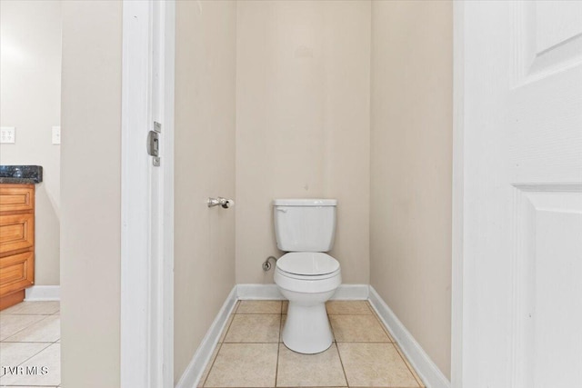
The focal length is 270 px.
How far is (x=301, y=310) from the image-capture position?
1348 millimetres

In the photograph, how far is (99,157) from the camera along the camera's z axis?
645mm

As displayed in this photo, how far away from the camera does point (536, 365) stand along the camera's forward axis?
1.61ft

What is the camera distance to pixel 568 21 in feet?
1.44

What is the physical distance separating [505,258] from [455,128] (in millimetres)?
459

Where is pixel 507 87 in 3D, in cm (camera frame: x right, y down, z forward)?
(44, -22, 55)

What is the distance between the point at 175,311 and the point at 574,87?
42.8 inches

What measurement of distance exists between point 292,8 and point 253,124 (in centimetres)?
87

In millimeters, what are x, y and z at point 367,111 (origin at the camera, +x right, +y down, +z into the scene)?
(556, -599, 1969)

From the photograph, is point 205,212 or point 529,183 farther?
point 205,212

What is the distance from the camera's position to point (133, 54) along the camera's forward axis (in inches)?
24.4

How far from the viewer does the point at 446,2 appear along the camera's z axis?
0.97 meters

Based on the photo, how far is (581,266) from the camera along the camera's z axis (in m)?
0.42

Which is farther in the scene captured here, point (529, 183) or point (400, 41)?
point (400, 41)

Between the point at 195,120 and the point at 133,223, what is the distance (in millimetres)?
604

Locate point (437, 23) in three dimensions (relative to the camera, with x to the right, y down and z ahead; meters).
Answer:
(0.56, -0.65, 1.04)

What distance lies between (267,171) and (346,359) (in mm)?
1247

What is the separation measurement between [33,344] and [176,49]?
1556mm

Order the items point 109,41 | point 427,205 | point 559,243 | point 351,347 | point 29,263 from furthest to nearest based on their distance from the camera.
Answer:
1. point 29,263
2. point 351,347
3. point 427,205
4. point 109,41
5. point 559,243

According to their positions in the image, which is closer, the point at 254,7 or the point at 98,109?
the point at 98,109

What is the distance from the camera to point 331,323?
5.21 ft

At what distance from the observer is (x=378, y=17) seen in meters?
1.77

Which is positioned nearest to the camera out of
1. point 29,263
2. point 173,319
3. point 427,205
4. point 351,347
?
point 173,319
